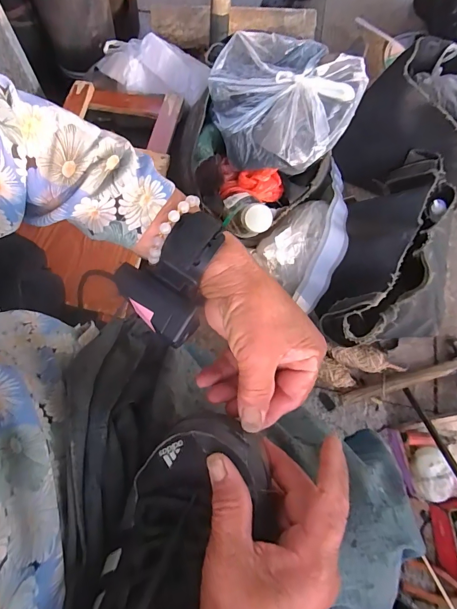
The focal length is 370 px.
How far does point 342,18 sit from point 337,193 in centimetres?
61.9

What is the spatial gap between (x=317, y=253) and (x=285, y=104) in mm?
237

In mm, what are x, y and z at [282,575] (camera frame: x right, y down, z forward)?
(27, 143, 222)

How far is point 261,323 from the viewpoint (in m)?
0.245

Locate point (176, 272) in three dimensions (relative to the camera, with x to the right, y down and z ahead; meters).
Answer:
(-0.038, -0.025, 0.266)

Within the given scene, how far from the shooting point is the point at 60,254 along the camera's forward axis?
1.787 feet

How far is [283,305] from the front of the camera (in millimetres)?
247

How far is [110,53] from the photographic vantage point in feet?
2.053

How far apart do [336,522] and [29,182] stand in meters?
0.278

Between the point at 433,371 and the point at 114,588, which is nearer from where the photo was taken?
the point at 114,588

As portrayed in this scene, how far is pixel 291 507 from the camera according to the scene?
0.851 feet

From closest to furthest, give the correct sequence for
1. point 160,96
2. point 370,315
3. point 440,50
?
point 370,315 → point 160,96 → point 440,50

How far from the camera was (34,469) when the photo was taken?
246 mm

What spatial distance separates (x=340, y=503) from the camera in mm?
237

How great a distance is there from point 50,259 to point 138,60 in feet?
1.275

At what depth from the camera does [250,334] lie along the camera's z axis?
246mm

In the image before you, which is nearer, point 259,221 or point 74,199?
point 74,199

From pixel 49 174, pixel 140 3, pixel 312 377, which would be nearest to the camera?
pixel 49 174

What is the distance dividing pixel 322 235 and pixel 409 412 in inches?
14.85

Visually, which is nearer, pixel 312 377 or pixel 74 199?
pixel 74 199

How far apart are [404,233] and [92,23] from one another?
0.680 meters

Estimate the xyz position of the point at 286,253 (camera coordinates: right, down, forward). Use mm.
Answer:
(89, -84, 595)

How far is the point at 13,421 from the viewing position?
25.1 centimetres
